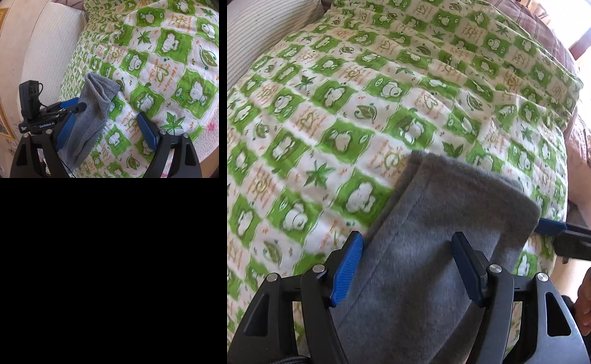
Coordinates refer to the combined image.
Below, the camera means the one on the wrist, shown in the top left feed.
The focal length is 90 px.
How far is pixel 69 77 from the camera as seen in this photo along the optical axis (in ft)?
1.279

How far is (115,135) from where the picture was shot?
5.05 inches

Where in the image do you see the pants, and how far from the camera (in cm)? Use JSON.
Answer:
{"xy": [92, 109], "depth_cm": 17.1}

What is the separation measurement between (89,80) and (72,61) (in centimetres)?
28.9

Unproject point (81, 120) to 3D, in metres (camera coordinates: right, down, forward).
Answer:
(-0.059, 0.067, 0.175)

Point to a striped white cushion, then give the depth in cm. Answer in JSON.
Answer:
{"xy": [50, 50], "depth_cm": 45.0}

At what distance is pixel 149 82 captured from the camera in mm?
101

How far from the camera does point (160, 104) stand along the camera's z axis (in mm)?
85

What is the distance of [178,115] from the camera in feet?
0.221

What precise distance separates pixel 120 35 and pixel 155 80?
0.094m

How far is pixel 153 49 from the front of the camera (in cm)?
9.7

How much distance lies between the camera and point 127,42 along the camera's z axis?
134 millimetres

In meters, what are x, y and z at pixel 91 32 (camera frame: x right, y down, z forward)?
(-0.069, -0.223, 0.304)

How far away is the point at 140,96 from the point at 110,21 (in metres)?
0.228

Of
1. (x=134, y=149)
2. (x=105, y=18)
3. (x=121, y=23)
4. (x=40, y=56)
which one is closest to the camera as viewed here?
(x=134, y=149)

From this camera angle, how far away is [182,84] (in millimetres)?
68

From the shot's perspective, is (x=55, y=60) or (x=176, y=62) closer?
(x=176, y=62)

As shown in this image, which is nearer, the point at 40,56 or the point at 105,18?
the point at 105,18

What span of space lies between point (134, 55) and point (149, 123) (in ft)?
0.302
